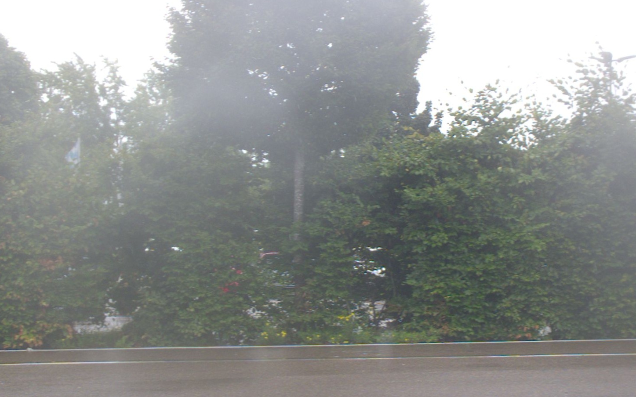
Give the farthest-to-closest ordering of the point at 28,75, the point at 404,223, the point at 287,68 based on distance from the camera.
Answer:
1. the point at 28,75
2. the point at 404,223
3. the point at 287,68

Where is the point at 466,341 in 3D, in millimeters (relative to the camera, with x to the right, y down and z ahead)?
(1723, 1653, 17547)

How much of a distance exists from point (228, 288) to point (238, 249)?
1.57 ft

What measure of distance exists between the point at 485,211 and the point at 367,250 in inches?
71.9

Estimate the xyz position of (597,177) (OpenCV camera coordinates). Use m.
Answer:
(3.29, -0.25, 17.79)

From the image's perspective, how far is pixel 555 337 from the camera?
17.5 m

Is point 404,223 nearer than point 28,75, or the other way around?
point 404,223

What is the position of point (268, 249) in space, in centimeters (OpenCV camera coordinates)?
(-58, 59, 1767)

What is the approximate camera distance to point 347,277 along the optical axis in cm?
1753

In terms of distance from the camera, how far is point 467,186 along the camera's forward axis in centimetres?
1740

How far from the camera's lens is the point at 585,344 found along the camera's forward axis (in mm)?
17240

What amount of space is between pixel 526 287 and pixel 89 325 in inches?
209

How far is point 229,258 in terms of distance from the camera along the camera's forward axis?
1741cm

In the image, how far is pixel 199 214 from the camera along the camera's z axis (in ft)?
57.4

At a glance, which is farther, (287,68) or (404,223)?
(404,223)

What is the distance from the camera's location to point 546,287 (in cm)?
1740

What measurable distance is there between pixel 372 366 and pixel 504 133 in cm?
431

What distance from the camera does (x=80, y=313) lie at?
57.4 feet

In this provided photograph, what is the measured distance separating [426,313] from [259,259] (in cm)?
206

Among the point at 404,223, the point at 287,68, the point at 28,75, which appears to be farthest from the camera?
the point at 28,75

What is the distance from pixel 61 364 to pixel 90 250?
2415 mm

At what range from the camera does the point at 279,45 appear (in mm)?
17042
